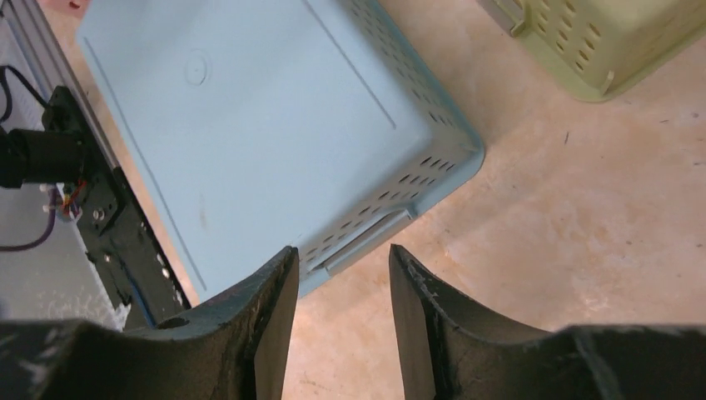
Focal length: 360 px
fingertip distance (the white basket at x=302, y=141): 72 mm
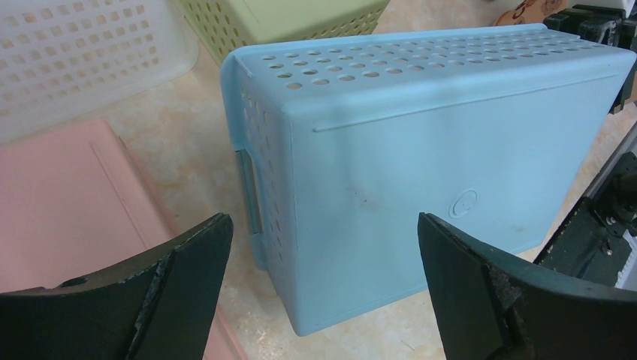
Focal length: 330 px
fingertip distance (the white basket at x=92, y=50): 256 mm
